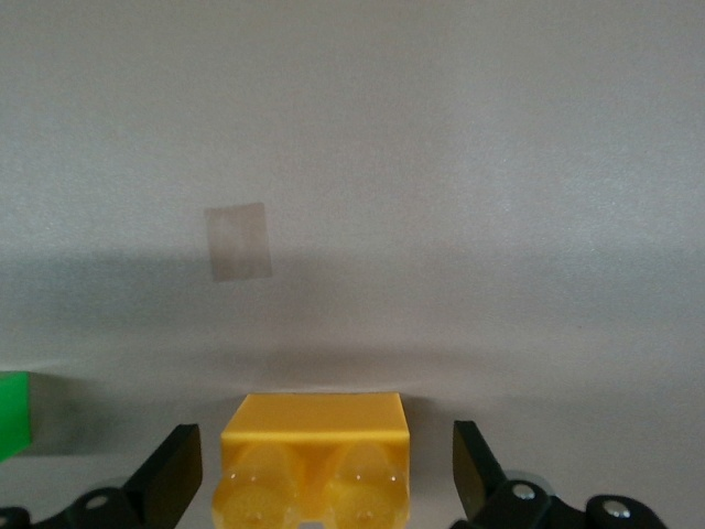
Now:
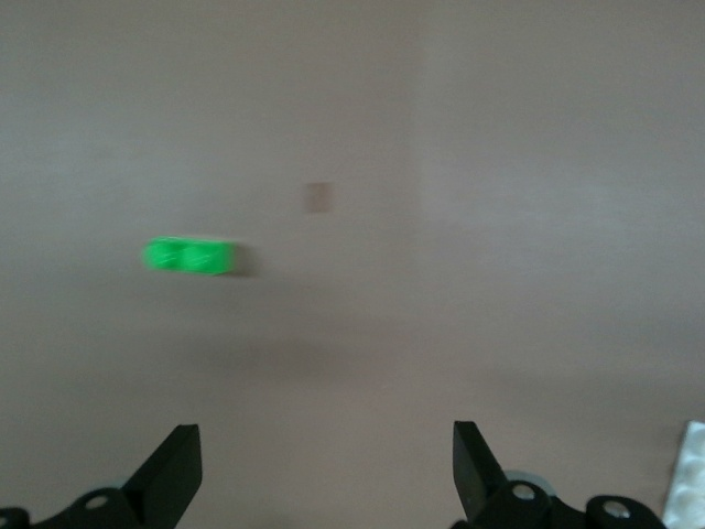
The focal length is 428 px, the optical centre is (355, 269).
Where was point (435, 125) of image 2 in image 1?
[517, 43]
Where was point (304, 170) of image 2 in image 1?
[201, 177]
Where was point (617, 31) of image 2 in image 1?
out of view
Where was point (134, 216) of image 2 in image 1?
out of view
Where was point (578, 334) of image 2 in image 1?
out of view
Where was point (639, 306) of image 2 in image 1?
out of view
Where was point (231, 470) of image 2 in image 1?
out of view
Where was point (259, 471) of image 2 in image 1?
out of view
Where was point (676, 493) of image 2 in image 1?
out of view
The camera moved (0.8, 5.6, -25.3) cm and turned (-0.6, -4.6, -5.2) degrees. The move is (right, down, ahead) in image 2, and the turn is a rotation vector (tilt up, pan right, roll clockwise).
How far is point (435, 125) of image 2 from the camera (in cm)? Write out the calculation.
Same point in image 1: (517, 43)
Lens distortion: small
Corrected for the turn = (517, 43) rotated by (0.6, 4.6, 5.2) degrees = (580, 47)
Shift in x = 580 − 435 = 145 px
Pixels from centre = 580 − 355 = 225 px
Depth = (focal length × move right − pixels from centre × move ahead) ÷ shift = (428 × 0.8 − 225 × (-25.3)) ÷ 145 = (342.4 − (-5692.5)) ÷ 145 = 6034.9 ÷ 145 = 41.6 cm
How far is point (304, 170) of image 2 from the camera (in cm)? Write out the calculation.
Same point in image 1: (201, 177)
Lens distortion: small
Corrected for the turn = (201, 177) rotated by (0.6, 4.6, 5.2) degrees = (247, 163)
Shift in x = 247 − 304 = -57 px
Pixels from centre = 247 − 355 = -108 px
Depth = (focal length × move right − pixels from centre × move ahead) ÷ shift = (428 × 0.8 − (-108) × (-25.3)) ÷ (-57) = (342.4 − 2732.4) ÷ (-57) = -2390 ÷ (-57) = 41.9 cm
